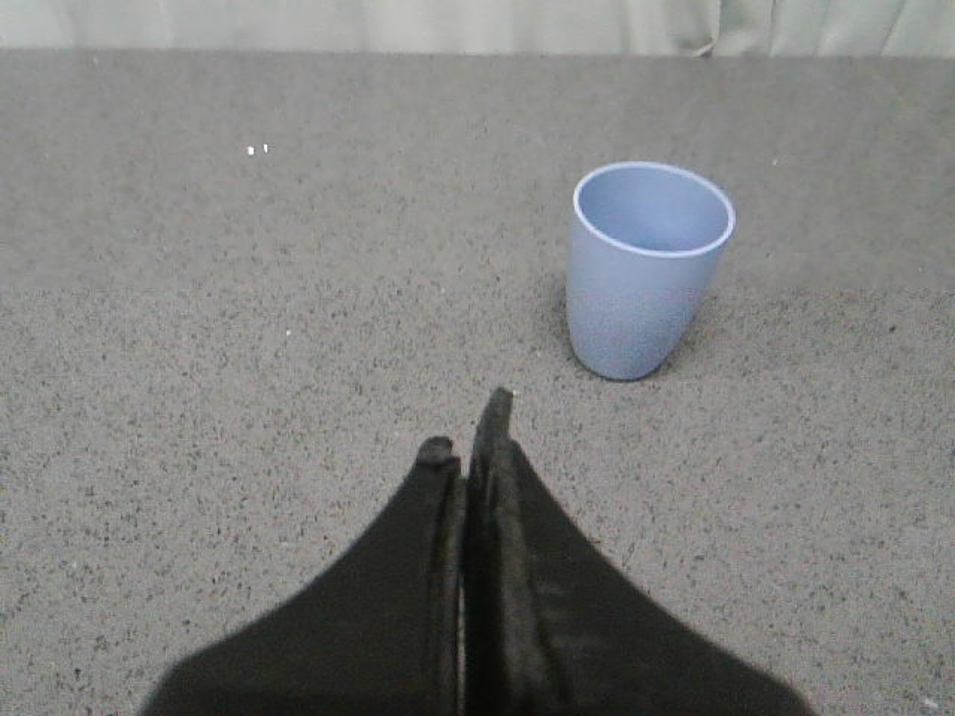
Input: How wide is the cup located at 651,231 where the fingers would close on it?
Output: about 7.3 centimeters
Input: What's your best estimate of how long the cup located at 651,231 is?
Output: about 11.8 centimeters
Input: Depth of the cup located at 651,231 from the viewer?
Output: about 40.8 centimeters
